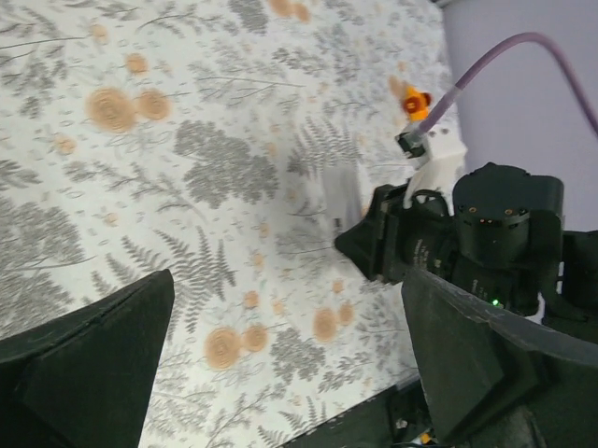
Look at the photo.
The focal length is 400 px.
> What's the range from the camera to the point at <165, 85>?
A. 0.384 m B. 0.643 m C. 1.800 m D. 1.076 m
A
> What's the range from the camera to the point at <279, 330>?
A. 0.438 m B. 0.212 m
A
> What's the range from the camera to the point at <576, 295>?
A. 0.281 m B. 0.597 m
A
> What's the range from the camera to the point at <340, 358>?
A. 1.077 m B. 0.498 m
B
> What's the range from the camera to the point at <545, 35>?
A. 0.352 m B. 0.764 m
B
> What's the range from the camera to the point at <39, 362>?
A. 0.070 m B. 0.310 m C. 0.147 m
A
